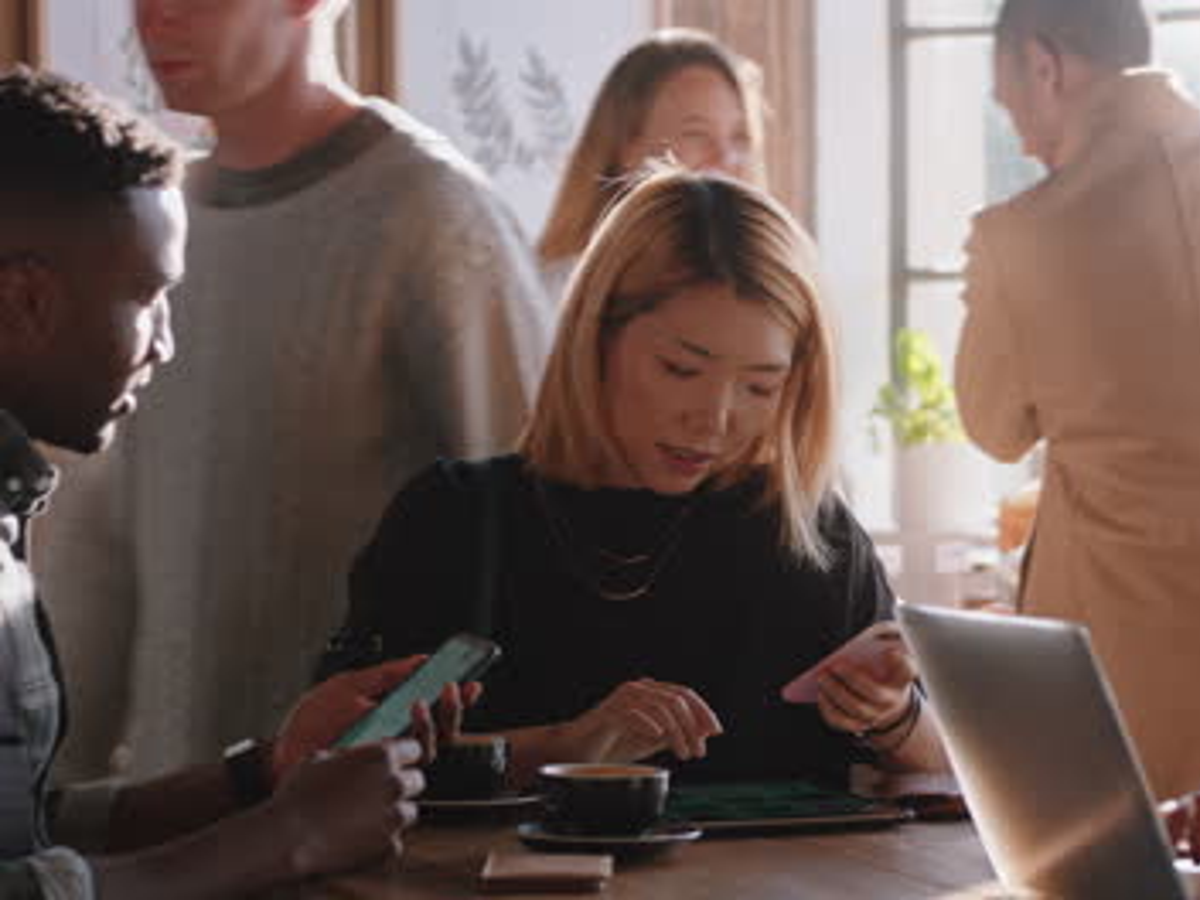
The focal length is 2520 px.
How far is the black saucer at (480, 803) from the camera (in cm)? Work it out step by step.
Edge pixels: (423, 807), (539, 800)
Actual size ~ 9.9 cm
Apparent size = sqrt((539 - 423)**2 + (807 - 800)**2) = 116 px
Distance = focal length * actual size / apparent size = 2520 * 9.9 / 116 = 215.1 cm
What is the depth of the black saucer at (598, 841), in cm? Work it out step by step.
Edge pixels: (518, 837), (699, 839)
Actual size ~ 13.8 cm
Apparent size = sqrt((699 - 518)**2 + (839 - 837)**2) = 181 px
Distance = focal length * actual size / apparent size = 2520 * 13.8 / 181 = 192.1 cm
